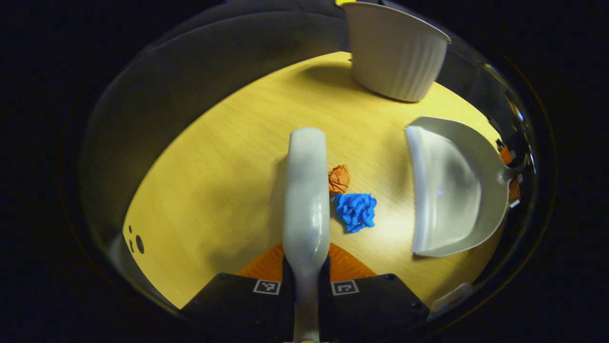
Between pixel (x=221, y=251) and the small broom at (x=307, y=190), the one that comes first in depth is the small broom at (x=307, y=190).
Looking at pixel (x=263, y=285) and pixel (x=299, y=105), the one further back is pixel (x=299, y=105).
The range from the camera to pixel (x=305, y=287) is 8.2 cm.
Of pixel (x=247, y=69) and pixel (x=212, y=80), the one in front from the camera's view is pixel (x=212, y=80).
